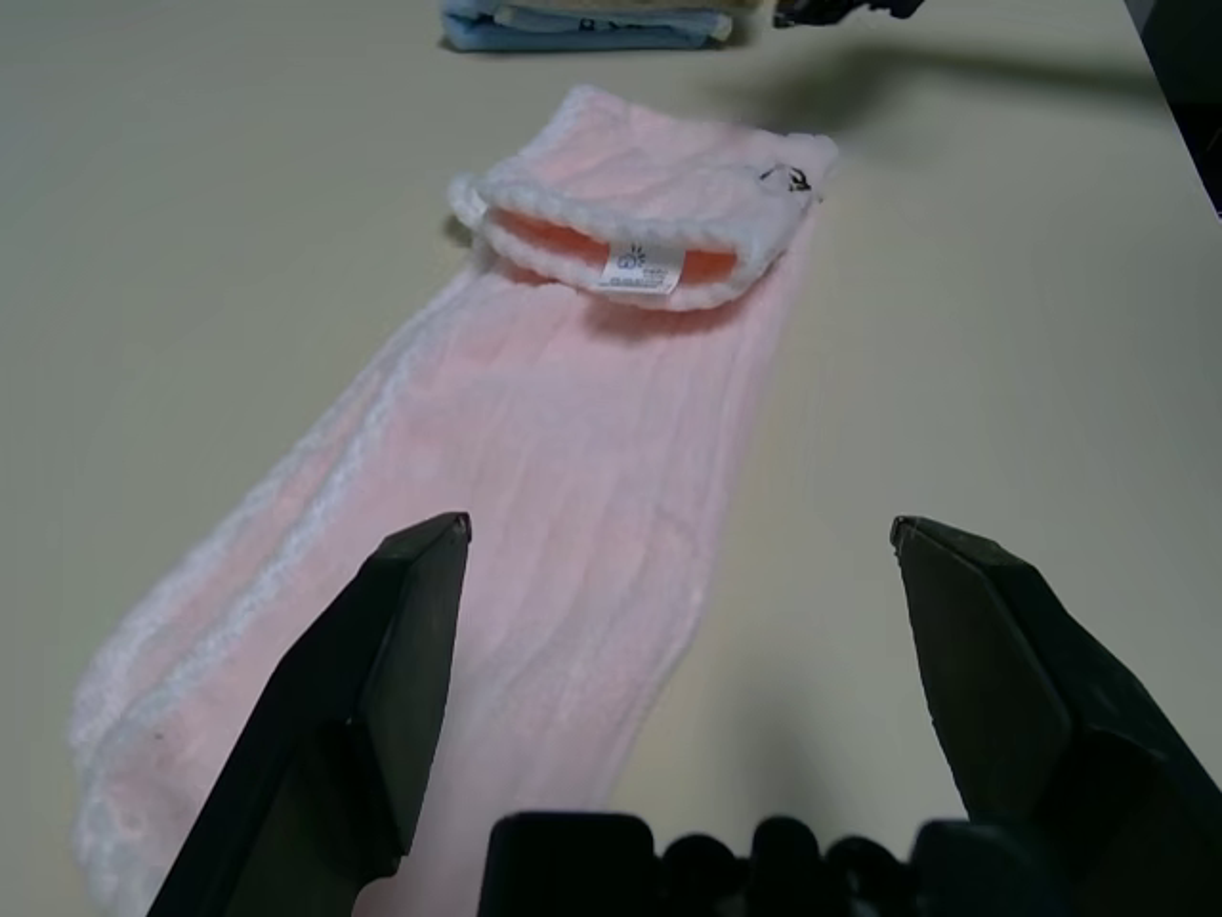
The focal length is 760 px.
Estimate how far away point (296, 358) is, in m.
0.27
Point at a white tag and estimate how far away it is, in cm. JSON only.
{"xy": [638, 268], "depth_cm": 24.9}
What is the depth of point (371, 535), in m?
0.20
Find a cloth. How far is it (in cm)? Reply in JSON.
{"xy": [684, 27], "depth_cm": 45.2}
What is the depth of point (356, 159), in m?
0.37
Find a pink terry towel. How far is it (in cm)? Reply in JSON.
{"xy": [566, 400], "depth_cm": 23.3}
